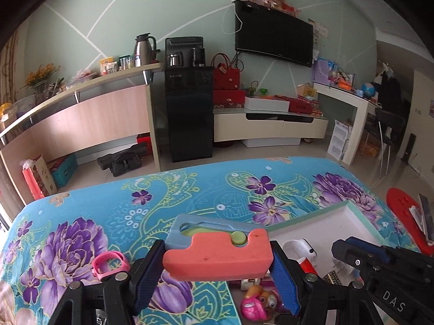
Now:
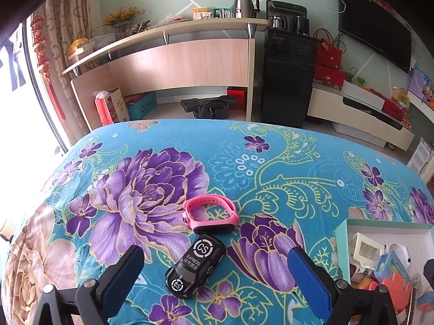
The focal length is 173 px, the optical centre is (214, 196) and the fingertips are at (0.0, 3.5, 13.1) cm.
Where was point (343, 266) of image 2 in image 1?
[227, 282]
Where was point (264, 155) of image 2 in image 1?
[147, 206]
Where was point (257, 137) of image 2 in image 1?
[142, 190]
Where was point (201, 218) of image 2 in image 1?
[105, 271]
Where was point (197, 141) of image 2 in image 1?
[98, 207]
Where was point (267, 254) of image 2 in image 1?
[158, 287]
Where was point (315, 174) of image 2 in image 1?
[194, 208]
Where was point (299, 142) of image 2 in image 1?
[179, 183]
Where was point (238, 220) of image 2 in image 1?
[129, 266]
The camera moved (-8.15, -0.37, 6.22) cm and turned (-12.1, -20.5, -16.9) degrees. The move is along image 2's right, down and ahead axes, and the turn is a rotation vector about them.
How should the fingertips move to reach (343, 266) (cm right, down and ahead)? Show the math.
Same point in image 1: (227, 282)
Lens distortion: too large to triangulate
Depth ≈ 13.9 cm
Right of the camera ≈ 14.1 cm
Down from the camera ≈ 7.7 cm
Offset = (right, down, depth) - fingertips = (14.1, 7.7, 13.9) - (0.0, 3.5, 13.1) = (14.1, 4.2, 0.8) cm
Would closing now pinch that exact spot? no
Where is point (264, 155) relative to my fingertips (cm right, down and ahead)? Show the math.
Same point in image 1: (147, 206)
Lens distortion: too large to triangulate
Depth ≈ 26.1 cm
Right of the camera ≈ 7.9 cm
Down from the camera ≈ -6.5 cm
Offset = (right, down, depth) - fingertips = (7.9, -6.5, 26.1) - (0.0, 3.5, 13.1) = (7.9, -10.0, 13.0) cm
Would closing now pinch that exact spot? no
